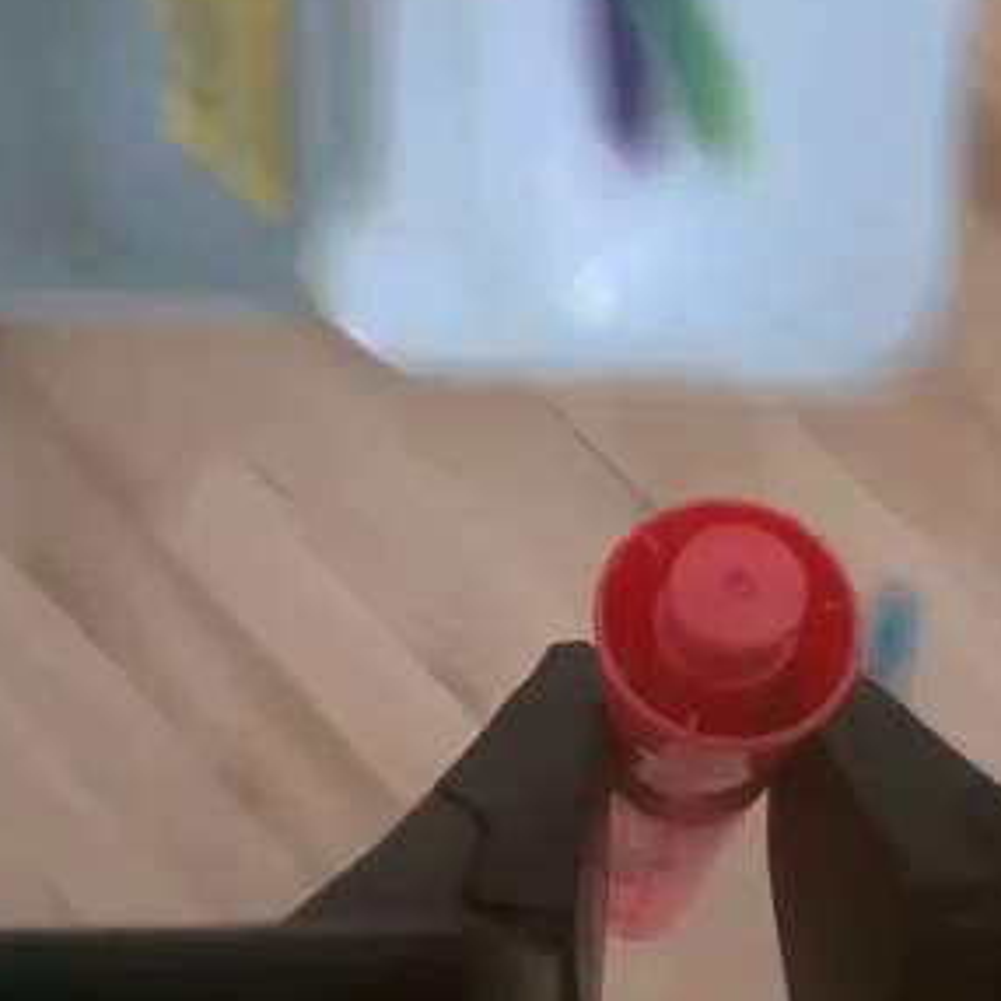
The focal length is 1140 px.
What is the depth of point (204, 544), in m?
0.383
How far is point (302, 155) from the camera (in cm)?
34.2
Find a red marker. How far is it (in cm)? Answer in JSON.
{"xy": [726, 593], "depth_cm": 8.2}
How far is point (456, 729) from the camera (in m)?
0.368
